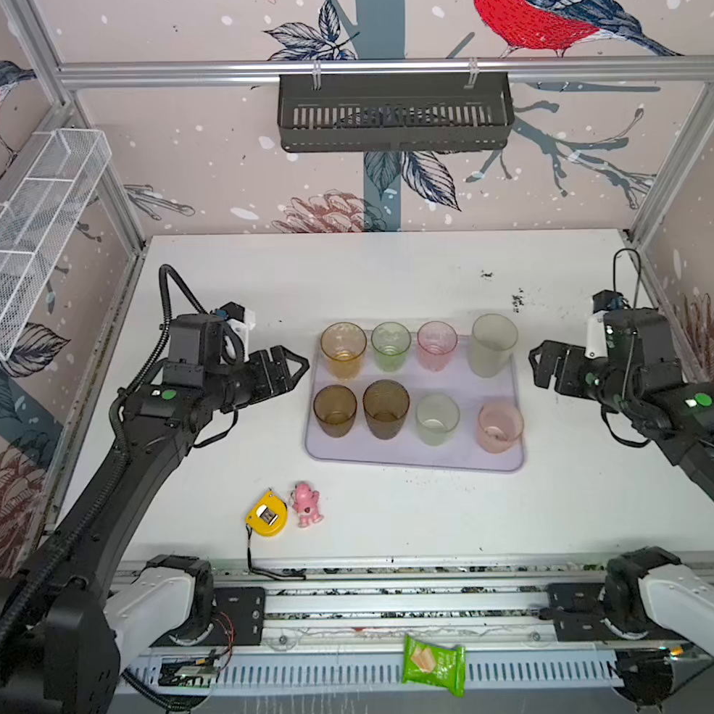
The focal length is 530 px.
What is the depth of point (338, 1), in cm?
88.7
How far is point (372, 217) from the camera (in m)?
1.239
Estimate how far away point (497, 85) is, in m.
0.947
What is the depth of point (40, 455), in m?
0.915
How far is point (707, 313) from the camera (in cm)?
101.8
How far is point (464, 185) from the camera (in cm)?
117.6
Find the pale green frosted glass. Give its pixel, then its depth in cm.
(494, 336), 93.1 cm
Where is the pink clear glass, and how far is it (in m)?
(437, 344), 1.021 m
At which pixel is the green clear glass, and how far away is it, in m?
(391, 341), 1.002 m
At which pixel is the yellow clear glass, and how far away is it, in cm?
(342, 343), 95.3 cm
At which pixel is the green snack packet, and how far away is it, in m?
(421, 659), 0.697 m
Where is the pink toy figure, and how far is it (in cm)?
(304, 499), 83.0 cm
